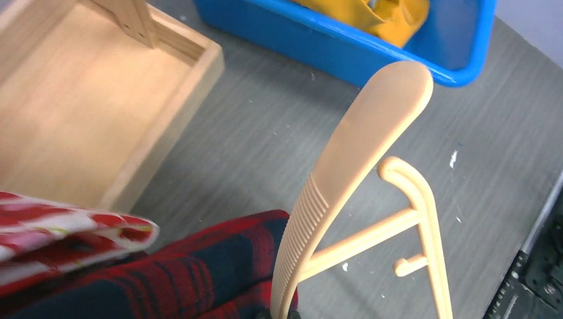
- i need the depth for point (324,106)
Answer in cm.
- From the look of it, point (324,106) is 37.8 centimetres from the camera.
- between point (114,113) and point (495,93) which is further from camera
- Of point (114,113) and point (495,93), the more distant from the viewpoint is point (495,93).
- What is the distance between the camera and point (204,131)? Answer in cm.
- The camera is separated from point (204,131) by 36.2 centimetres.
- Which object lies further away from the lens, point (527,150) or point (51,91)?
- In this photo, of point (527,150) and point (51,91), the more distant one is point (527,150).
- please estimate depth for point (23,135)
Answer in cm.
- Point (23,135) lies at roughly 32.6 centimetres from the camera.
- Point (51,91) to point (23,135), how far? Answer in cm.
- The estimated distance from point (23,135) to point (51,91) is 6.0 centimetres.
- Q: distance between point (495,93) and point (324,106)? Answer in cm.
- The segment joining point (495,93) and point (324,106) has a length of 25.7 centimetres.
